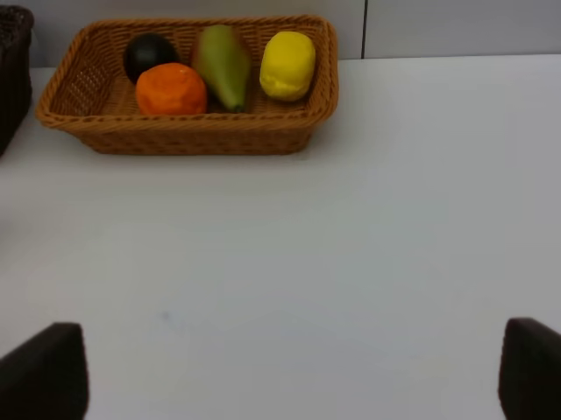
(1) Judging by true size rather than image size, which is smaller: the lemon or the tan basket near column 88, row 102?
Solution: lemon
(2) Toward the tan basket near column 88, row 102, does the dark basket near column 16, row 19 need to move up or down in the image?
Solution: down
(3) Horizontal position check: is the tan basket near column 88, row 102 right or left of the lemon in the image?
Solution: left
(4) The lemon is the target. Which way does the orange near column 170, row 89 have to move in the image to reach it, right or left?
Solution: right
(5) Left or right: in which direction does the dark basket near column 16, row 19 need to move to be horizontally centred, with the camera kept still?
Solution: right
